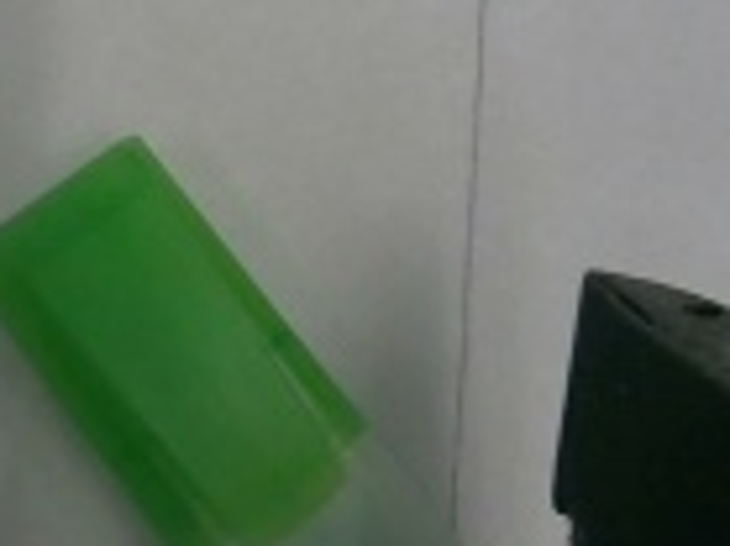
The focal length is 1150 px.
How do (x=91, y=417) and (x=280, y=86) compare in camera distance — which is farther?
(x=280, y=86)

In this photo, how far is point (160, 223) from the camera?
114mm

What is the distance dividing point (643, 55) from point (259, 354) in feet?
0.208

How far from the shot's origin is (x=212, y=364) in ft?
0.368

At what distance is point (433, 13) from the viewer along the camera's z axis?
14.0 centimetres

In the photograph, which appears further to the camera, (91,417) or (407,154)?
(407,154)

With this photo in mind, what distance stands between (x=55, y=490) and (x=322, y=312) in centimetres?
3.6

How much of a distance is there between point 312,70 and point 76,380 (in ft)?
0.155

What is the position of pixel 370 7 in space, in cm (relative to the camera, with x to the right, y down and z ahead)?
(0.0, -3.1, 13.8)

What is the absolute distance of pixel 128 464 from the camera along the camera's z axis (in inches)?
4.45

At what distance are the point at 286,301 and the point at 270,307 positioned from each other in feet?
0.043

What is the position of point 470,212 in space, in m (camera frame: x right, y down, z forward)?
(0.011, -0.007, 0.137)

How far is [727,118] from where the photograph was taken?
0.482ft

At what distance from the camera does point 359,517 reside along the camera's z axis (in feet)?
0.373

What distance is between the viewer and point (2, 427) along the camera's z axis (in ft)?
0.391

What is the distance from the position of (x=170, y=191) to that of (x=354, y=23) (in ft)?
0.116

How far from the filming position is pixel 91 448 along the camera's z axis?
0.121 meters

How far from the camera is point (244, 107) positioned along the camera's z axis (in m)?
0.132

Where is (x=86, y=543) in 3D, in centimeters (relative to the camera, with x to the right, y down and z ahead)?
(-3.0, 2.9, 11.9)

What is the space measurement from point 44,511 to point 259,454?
26mm
